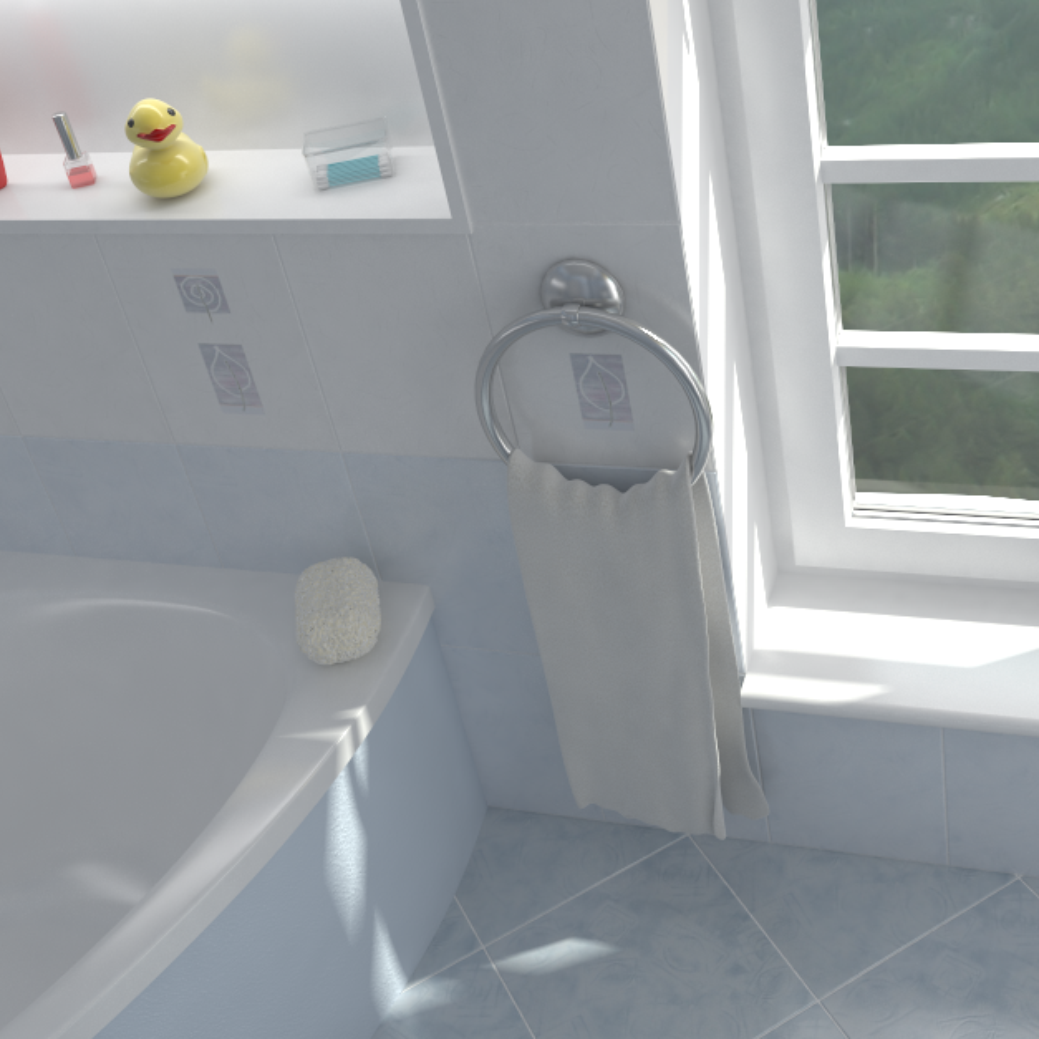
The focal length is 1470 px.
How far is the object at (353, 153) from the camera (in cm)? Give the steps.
Endpoints: (306, 163), (390, 146)
Real span ≈ 10.3 cm
Span in the image = √((390 − 306)² + (163 − 146)²) = 86 px
Distance = focal length × real span ÷ span in the image = 1470 × 10.3 ÷ 86 = 176.1 cm
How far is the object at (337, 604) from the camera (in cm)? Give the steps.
Endpoints: (337, 557), (337, 664)
Real span ≈ 14.1 cm
Span in the image = 664 − 557 = 107 px
Distance = focal length × real span ÷ span in the image = 1470 × 14.1 ÷ 107 = 193.7 cm
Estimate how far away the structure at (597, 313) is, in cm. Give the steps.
Endpoints: (475, 398), (707, 398)
Real span ≈ 27.1 cm
Span in the image = 707 − 475 = 232 px
Distance = focal length × real span ÷ span in the image = 1470 × 27.1 ÷ 232 = 171.7 cm
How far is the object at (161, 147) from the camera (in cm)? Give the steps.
Endpoints: (157, 98), (157, 198)
Real span ≈ 12.2 cm
Span in the image = 198 − 98 = 100 px
Distance = focal length × real span ÷ span in the image = 1470 × 12.2 ÷ 100 = 179.3 cm
